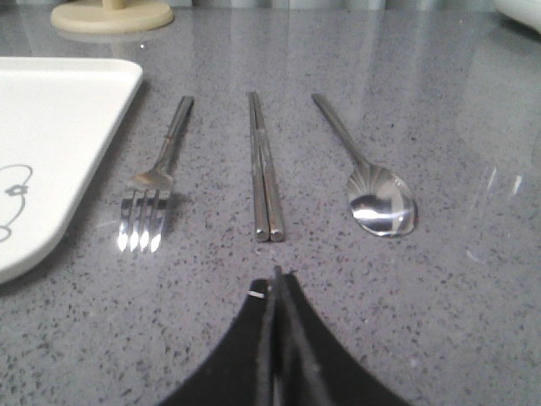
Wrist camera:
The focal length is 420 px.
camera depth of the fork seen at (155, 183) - 8.7 in
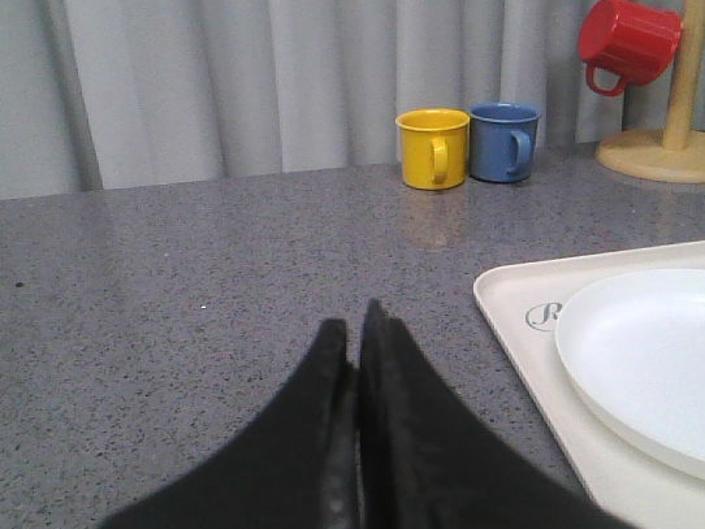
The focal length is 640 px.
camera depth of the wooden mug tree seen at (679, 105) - 25.8 in
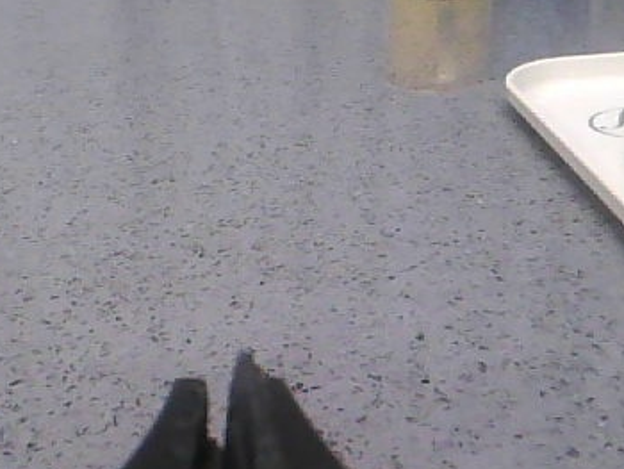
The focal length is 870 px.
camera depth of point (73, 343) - 9.8 in
